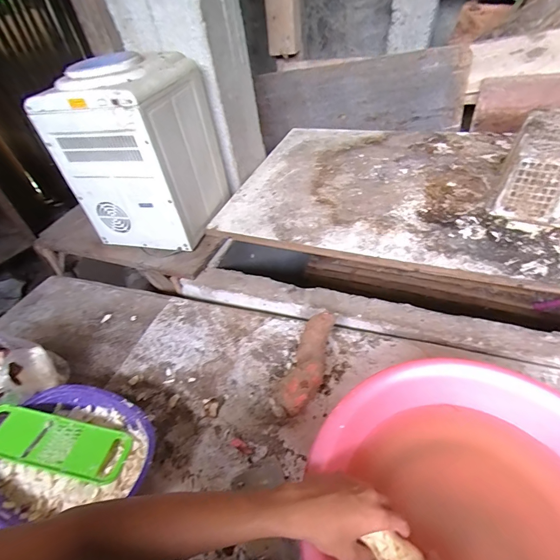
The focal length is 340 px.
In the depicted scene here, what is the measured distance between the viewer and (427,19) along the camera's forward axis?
215.4cm

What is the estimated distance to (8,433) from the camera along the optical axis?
57.1cm

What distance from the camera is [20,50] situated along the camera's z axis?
1.81 meters

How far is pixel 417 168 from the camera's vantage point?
43.80 inches

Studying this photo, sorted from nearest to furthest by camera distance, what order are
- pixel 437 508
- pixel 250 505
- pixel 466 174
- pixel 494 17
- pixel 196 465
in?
pixel 250 505
pixel 437 508
pixel 196 465
pixel 466 174
pixel 494 17

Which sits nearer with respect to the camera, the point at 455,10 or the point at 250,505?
the point at 250,505

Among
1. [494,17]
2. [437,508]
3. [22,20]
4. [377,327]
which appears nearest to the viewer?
[437,508]

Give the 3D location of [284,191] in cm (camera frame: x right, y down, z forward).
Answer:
(1.5, -28.6, 109.9)

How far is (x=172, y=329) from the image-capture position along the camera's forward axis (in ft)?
2.60

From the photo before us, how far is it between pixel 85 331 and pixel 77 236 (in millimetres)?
402

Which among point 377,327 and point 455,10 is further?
point 455,10

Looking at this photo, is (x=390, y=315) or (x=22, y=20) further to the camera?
(x=22, y=20)

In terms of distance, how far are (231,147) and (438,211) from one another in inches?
25.35

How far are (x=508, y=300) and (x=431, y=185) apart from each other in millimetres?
718

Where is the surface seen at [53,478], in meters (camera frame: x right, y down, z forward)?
(-0.360, 0.316, 0.543)

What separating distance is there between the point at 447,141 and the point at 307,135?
522mm

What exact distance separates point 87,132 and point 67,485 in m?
0.70

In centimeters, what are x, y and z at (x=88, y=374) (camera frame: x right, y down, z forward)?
(-41.1, 20.3, 73.5)

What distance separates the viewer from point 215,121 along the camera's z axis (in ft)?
3.33

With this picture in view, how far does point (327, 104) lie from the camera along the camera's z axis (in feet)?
4.46

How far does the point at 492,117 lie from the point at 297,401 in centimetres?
124.4

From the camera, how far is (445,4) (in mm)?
2088

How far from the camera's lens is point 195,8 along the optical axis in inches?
34.76
